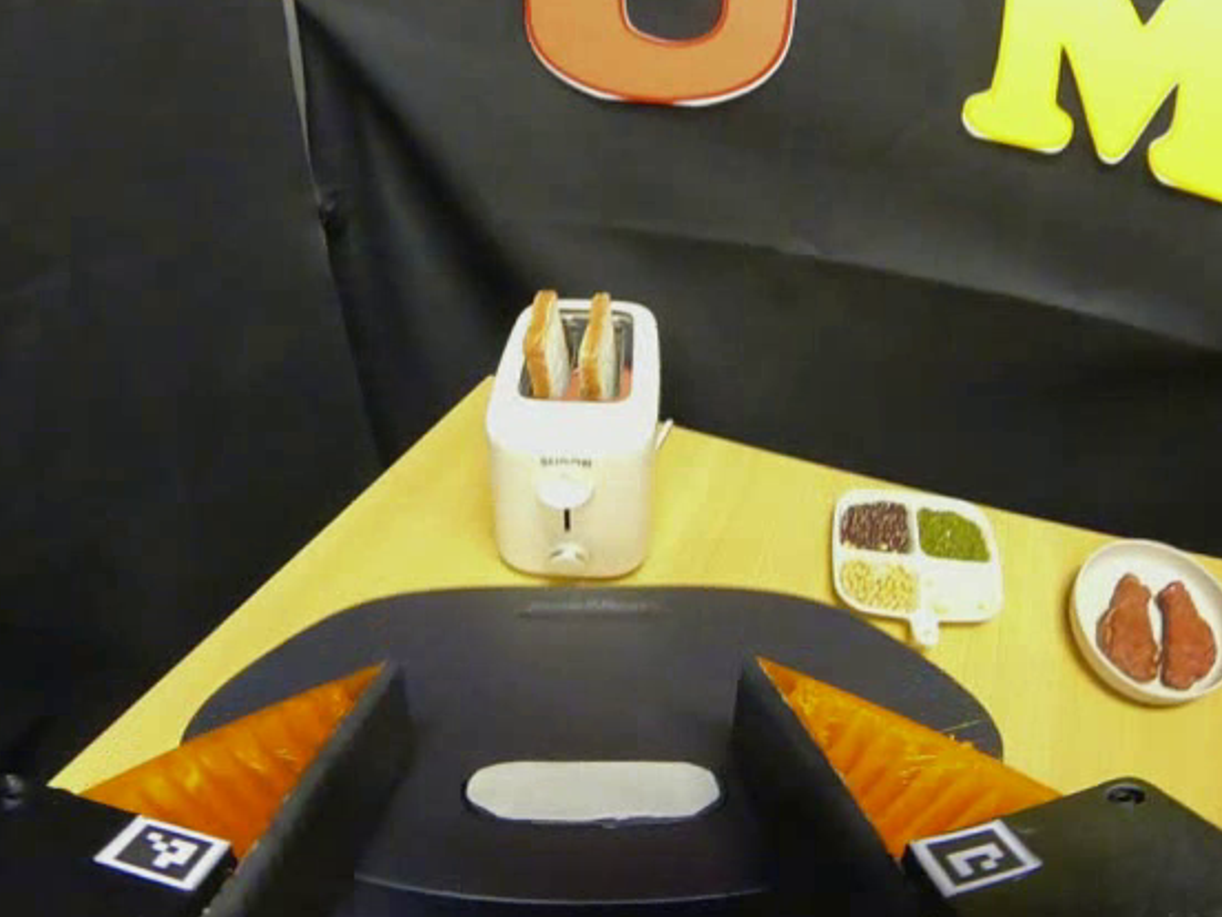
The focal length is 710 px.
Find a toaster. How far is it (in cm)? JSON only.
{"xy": [574, 441], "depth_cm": 45.7}
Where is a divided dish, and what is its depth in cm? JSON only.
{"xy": [915, 557], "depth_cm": 52.6}
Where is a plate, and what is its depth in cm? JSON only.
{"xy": [1156, 623], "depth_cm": 43.3}
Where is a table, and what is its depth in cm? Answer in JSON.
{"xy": [736, 534], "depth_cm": 57.3}
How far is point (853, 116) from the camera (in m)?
0.586
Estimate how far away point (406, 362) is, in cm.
92.5
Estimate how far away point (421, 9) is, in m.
0.650
